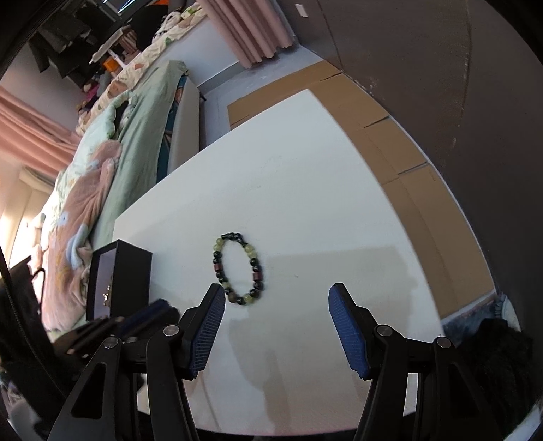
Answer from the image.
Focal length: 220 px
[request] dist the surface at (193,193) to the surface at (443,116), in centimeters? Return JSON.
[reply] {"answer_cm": 61.0}
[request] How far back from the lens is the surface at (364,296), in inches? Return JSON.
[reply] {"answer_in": 5.5}
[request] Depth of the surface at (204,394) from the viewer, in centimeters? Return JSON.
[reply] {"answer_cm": 15.8}
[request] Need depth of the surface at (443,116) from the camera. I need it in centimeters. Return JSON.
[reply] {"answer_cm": 38.6}
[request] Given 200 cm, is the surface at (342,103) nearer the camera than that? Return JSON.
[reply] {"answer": true}
